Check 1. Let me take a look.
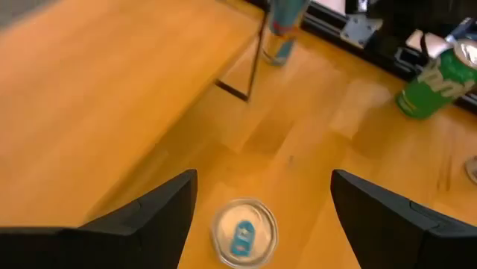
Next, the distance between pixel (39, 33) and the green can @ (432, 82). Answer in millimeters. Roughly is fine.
499 mm.
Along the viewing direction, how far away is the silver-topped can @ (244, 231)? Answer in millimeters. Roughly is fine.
184 mm.
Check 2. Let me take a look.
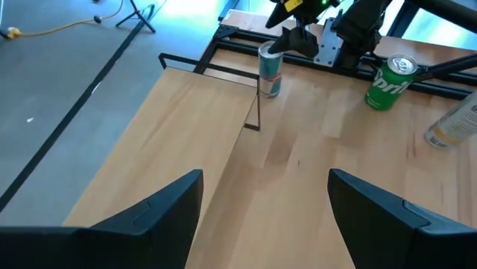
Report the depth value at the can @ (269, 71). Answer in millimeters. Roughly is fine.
526 mm.
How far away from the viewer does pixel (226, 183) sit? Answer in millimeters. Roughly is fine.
517 mm.
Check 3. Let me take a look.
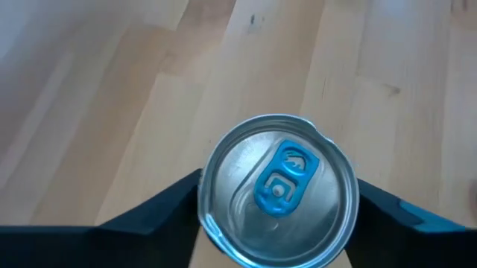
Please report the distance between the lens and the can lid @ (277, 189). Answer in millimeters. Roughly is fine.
80 mm.
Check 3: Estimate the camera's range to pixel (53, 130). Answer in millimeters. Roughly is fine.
212 mm.
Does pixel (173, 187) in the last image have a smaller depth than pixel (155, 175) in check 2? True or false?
True.
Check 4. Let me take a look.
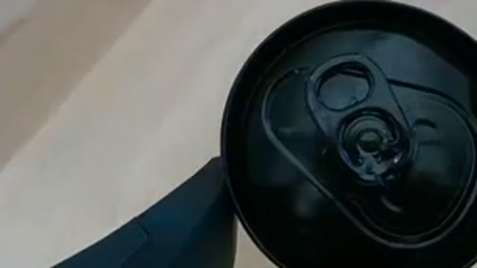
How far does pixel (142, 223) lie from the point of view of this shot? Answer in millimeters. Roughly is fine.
77 mm.
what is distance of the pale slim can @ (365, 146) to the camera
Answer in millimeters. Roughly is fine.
89 mm.
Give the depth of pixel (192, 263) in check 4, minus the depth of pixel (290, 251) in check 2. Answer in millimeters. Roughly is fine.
-369 mm.
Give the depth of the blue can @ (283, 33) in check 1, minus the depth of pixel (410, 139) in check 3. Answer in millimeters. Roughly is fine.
148 mm.
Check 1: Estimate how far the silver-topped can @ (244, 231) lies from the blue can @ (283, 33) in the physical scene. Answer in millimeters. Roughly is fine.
310 mm.
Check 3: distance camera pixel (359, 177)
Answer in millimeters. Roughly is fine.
216 mm.
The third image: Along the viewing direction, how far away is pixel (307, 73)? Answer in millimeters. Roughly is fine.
241 mm.
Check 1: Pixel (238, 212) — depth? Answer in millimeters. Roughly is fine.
193 mm.
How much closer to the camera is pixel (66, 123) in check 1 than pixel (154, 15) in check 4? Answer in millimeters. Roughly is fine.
92 mm.
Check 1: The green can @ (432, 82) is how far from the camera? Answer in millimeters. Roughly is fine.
355 mm.
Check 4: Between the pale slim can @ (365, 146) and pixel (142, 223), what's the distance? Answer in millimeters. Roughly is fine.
40 mm.
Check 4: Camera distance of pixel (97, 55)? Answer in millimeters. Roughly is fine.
284 mm.
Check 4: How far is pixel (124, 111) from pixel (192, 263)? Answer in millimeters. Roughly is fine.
213 mm.
